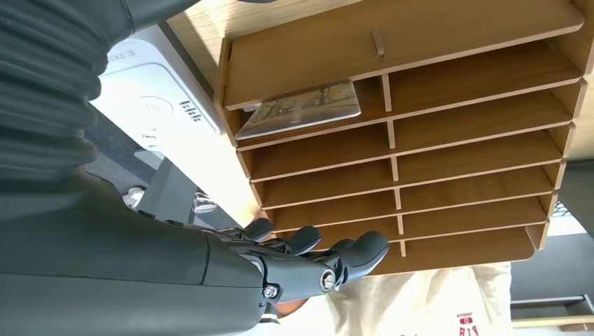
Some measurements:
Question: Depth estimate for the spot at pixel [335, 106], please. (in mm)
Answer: 133 millimetres

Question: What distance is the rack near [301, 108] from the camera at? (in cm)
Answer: 14.4 centimetres

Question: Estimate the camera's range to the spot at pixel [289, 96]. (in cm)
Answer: 17.0 centimetres

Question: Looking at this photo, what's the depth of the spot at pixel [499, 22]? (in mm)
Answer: 157 millimetres

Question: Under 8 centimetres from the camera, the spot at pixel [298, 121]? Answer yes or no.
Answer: No

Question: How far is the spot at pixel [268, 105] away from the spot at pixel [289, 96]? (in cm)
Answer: 1.4 centimetres

